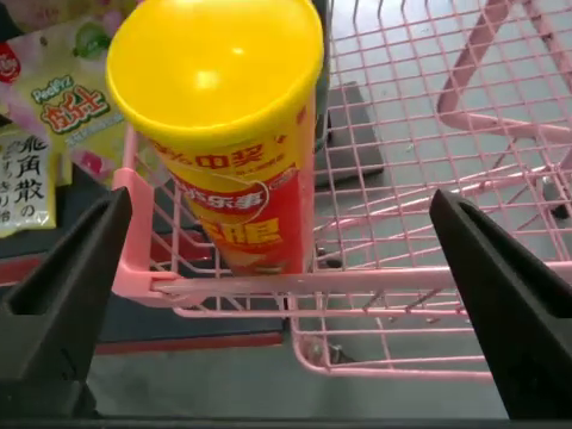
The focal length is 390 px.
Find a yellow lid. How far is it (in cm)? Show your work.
Location: (215, 60)
Edge pixels: (107, 73), (317, 73)
Apparent size = 317 - 107 = 210 px
Real size ≈ 6.4 cm
Depth = focal length × real size / apparent size = 390 × 6.4 / 210 = 11.9 cm
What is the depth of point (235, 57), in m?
0.112
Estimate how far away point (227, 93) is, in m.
0.109
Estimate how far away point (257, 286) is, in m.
0.185
